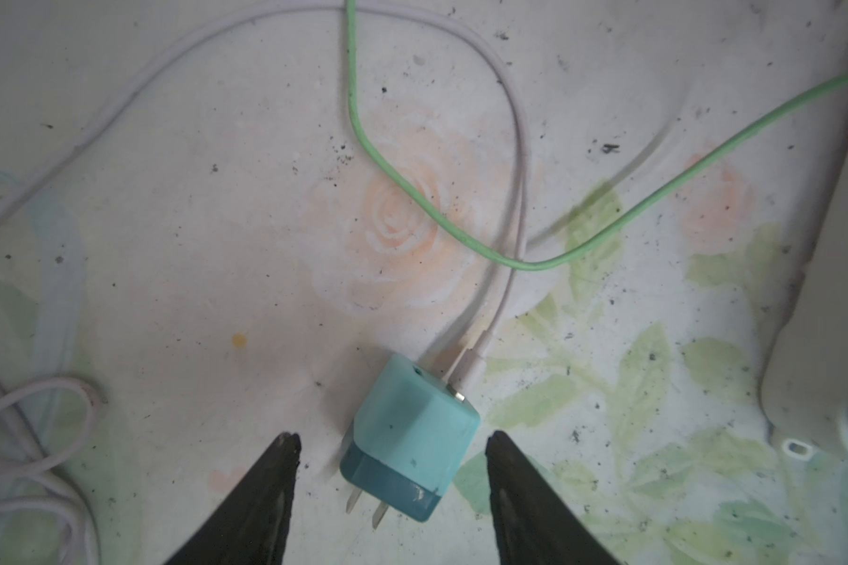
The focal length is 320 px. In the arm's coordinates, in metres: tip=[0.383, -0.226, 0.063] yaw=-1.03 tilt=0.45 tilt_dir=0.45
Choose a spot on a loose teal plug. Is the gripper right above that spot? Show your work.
Loose teal plug: pixel (412, 439)
Going straight down, the gripper lands at: (387, 417)
Gap right in the image ≈ 0.009 m
Gap up in the image ≈ -0.008 m
Image right, in the arm's axes = (cos(yaw), sin(yaw)) = (cos(-1.03), sin(-1.03)) = (0.515, -0.857)
Image up, in the arm's axes = (-sin(yaw), cos(yaw)) = (0.857, 0.515)
Move = gap right × image right + gap up × image up = 0.009 × (0.515, -0.857) + (-0.008) × (0.857, 0.515) = (-0.002, -0.012) m
Target = tip + move = (0.383, -0.226) + (-0.002, -0.012) = (0.381, -0.238) m
Length of the move = √((-0.002)² + (-0.012)²) = 0.012 m
Lined up (within 0.02 m)? 0.012 < 0.02, so yes
